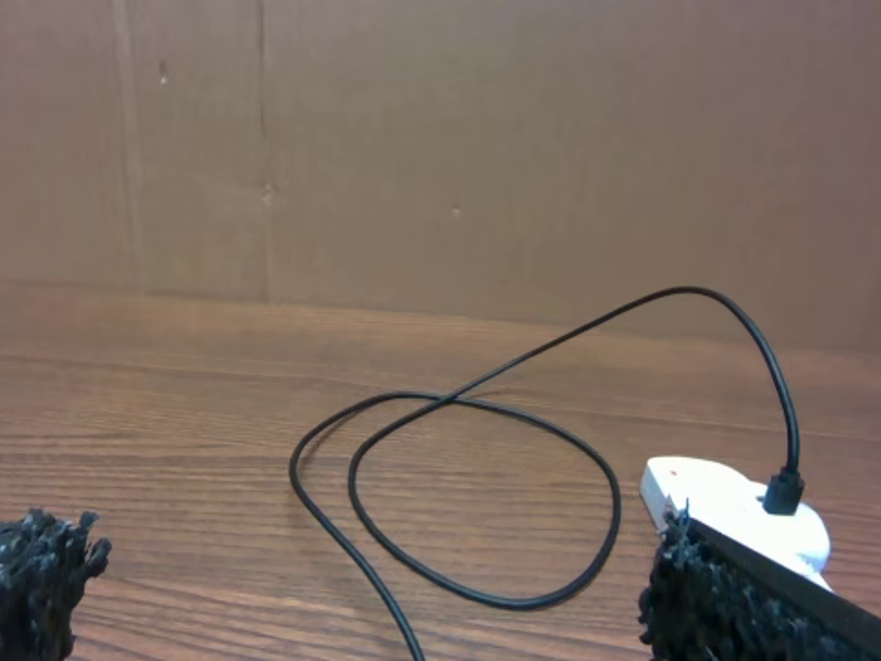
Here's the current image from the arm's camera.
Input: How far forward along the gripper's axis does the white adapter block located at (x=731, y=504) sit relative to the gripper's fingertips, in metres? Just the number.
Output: 0.162
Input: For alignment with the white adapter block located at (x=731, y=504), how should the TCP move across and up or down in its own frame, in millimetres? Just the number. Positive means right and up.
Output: 178, -132
